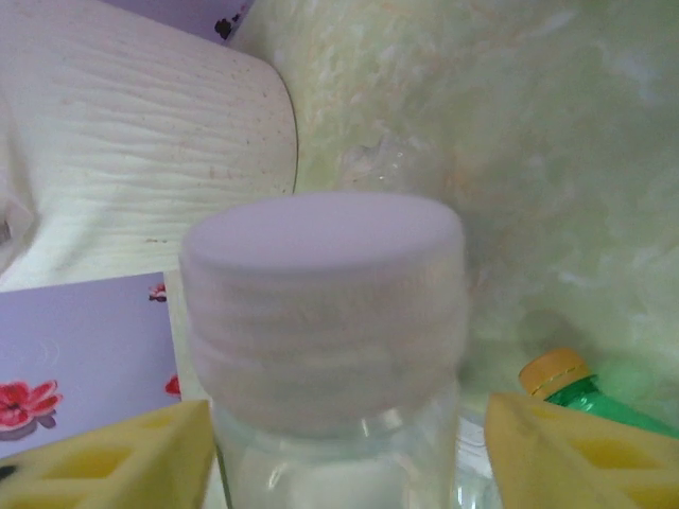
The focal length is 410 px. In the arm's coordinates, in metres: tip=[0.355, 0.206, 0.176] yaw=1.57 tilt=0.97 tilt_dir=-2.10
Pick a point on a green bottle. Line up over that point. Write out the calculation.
Green bottle: at (559, 379)
Spot straight below the gripper: (618, 326)
Error right in the image ~ -0.014 m
Error up in the image ~ -0.022 m
Image right, in the arm's axes = (cos(yaw), sin(yaw)) = (cos(1.57), sin(1.57)) = (0.001, 1.000)
Image up, in the arm's axes = (-sin(yaw), cos(yaw)) = (-1.000, 0.001)
Move = error right * image right + error up * image up = -0.014 * (0.001, 1.000) + (-0.022) * (-1.000, 0.001) = (0.022, -0.014) m
New position = tip + move = (0.355, 0.206) + (0.022, -0.014) = (0.377, 0.192) m
Length of the move = sqrt(0.022**2 + (-0.014)**2) = 0.026 m
Lined up already (within 0.02 m)? 0.026 >= 0.02, so no
